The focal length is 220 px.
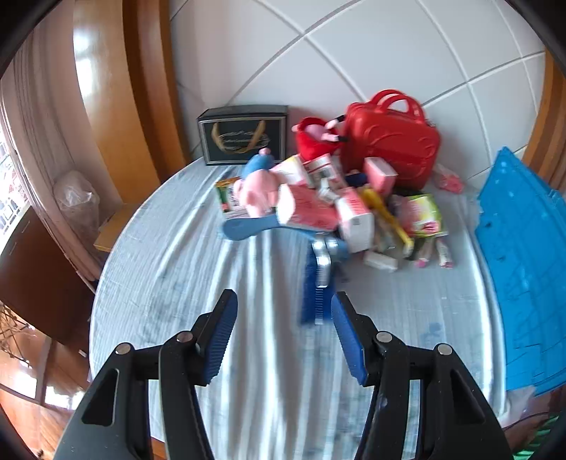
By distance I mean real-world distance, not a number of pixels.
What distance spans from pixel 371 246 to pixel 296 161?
0.793 feet

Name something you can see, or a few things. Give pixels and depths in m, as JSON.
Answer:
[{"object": "red case", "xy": [393, 149], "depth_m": 0.489}]

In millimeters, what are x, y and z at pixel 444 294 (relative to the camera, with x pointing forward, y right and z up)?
(369, 358, -122)

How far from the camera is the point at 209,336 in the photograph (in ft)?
0.258

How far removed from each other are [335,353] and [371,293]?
5.40 inches

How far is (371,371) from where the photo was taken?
63 mm

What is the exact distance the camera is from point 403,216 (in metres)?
0.456

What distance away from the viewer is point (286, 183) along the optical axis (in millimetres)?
454

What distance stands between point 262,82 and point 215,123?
0.209m

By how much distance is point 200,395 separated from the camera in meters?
0.259

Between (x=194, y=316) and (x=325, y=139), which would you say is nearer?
(x=194, y=316)

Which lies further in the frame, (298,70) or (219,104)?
(219,104)

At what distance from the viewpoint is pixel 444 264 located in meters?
0.406

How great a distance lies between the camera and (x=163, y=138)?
0.626m

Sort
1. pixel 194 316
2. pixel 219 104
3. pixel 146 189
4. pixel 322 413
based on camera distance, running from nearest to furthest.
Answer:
pixel 322 413 < pixel 194 316 < pixel 219 104 < pixel 146 189

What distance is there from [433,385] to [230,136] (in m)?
0.676

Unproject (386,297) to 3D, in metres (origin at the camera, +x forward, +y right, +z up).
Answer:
(0.375, 0.201, -0.113)

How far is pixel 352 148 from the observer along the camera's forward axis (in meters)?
0.517
